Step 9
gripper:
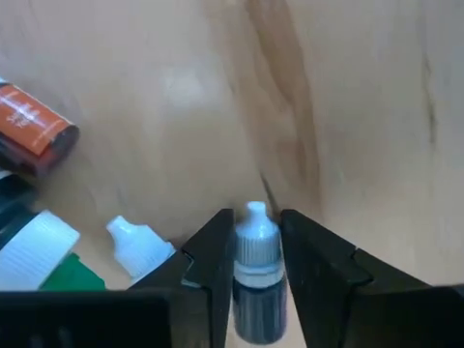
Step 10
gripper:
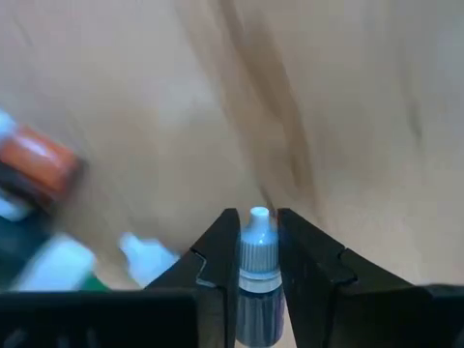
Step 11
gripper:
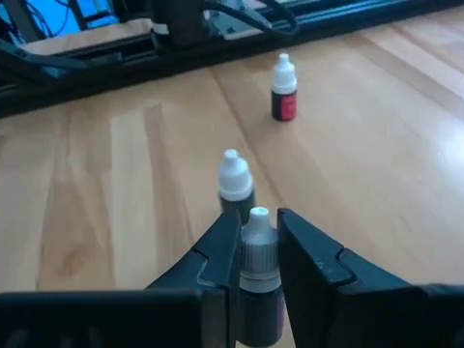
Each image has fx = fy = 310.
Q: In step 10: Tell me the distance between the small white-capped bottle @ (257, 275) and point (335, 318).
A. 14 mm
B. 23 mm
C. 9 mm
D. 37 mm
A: D.
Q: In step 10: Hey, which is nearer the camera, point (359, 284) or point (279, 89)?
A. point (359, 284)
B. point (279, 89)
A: A.
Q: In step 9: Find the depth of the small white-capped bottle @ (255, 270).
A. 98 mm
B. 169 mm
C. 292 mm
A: A.
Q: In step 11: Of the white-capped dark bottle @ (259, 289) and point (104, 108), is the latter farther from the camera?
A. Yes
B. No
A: A.
